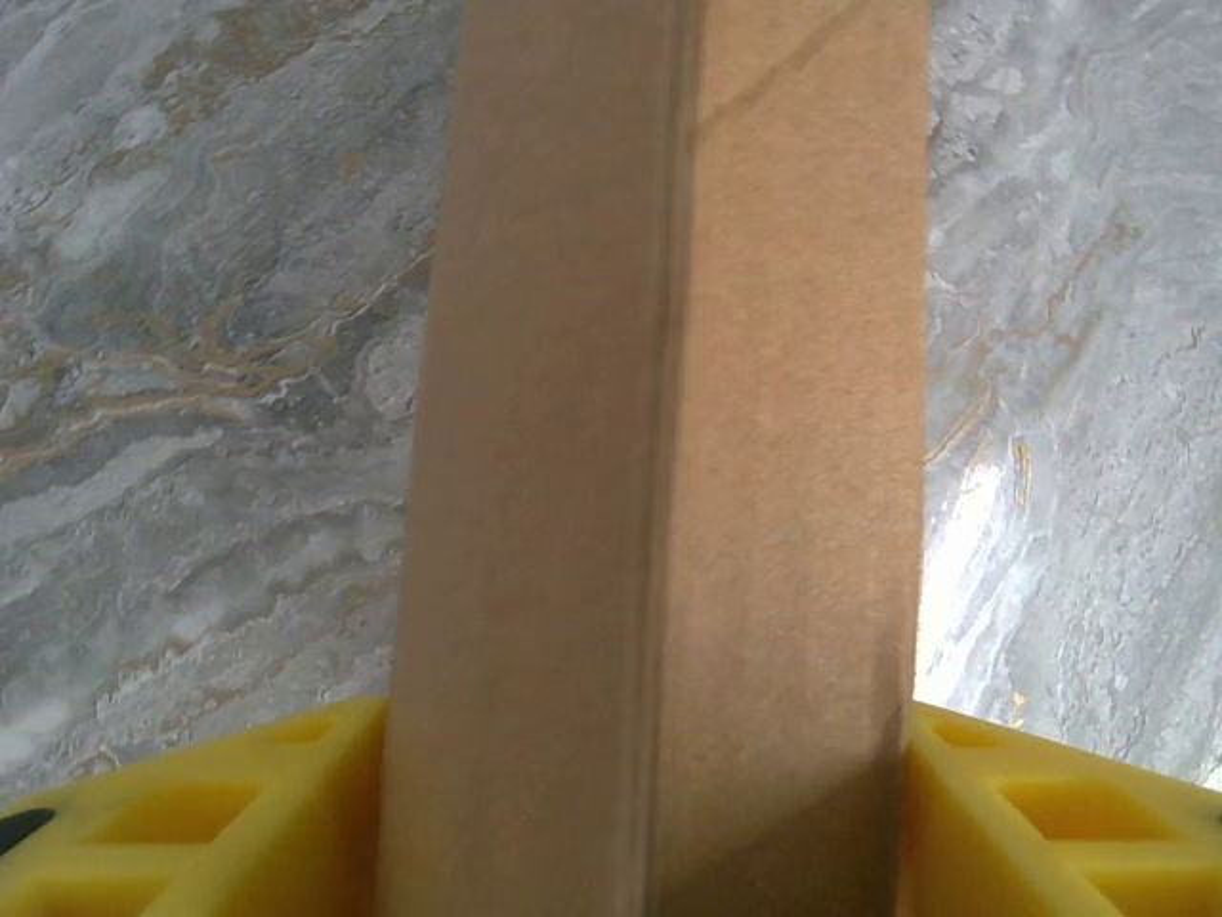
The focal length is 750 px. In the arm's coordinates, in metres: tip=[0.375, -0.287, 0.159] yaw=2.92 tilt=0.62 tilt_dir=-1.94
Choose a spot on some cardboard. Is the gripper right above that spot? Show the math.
Cardboard: at (652, 688)
Going straight down, the gripper lands at: (630, 741)
Offset right in the image ≈ 0.000 m
Offset up in the image ≈ 0.009 m
Image right, in the arm's axes = (cos(yaw), sin(yaw)) = (cos(2.92), sin(2.92)) = (-0.976, 0.220)
Image up, in the arm's axes = (-sin(yaw), cos(yaw)) = (-0.220, -0.976)
Move = offset right × image right + offset up × image up = 0.000 × (-0.976, 0.220) + 0.009 × (-0.220, -0.976) = (-0.002, -0.009) m
Goal = tip + move = (0.375, -0.287) + (-0.002, -0.009) = (0.373, -0.296) m
Length of the move = √((-0.002)² + (-0.009)²) = 0.009 m
Lined up (within 0.02 m)? 0.009 < 0.02, so yes
